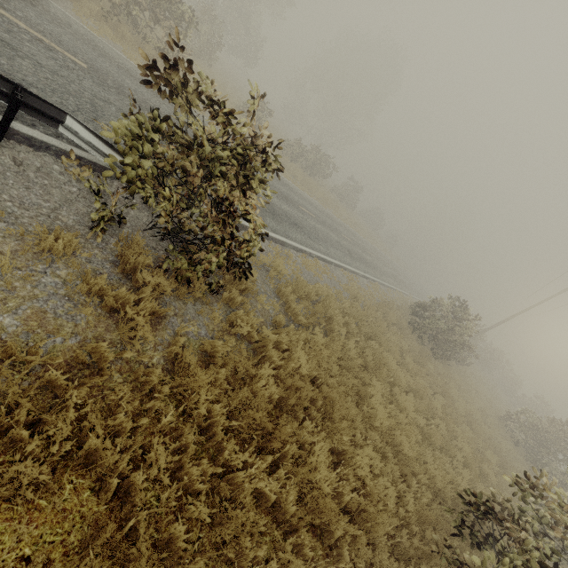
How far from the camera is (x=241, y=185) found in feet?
11.2

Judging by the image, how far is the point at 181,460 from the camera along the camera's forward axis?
121 inches

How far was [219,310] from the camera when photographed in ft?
17.0

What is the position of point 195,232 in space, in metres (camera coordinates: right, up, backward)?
(-1.20, 0.70, -3.87)

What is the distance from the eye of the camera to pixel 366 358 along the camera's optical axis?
27.5 ft

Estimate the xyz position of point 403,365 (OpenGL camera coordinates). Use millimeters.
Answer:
(4719, -3210, -11227)

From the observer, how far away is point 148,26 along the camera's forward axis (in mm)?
12203

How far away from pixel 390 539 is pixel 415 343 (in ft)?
39.8

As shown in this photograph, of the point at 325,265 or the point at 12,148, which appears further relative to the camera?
the point at 325,265

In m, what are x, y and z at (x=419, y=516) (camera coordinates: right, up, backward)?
(2.59, -4.45, -5.44)

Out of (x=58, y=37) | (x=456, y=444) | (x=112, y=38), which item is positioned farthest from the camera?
(x=112, y=38)

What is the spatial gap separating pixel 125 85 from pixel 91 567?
32.4ft

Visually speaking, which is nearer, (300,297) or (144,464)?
(144,464)

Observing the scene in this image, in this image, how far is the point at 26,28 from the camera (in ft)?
19.0

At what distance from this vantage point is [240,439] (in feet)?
13.3

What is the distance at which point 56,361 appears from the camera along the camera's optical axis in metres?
2.59

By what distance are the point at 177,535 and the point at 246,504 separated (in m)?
0.72

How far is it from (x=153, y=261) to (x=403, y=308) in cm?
1734

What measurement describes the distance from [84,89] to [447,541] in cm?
1096

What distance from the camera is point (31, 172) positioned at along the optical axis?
13.2ft

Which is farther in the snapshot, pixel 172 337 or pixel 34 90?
pixel 34 90

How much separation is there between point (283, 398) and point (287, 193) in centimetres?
1190

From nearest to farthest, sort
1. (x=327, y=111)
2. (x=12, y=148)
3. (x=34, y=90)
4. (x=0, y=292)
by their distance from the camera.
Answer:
(x=0, y=292) < (x=12, y=148) < (x=34, y=90) < (x=327, y=111)
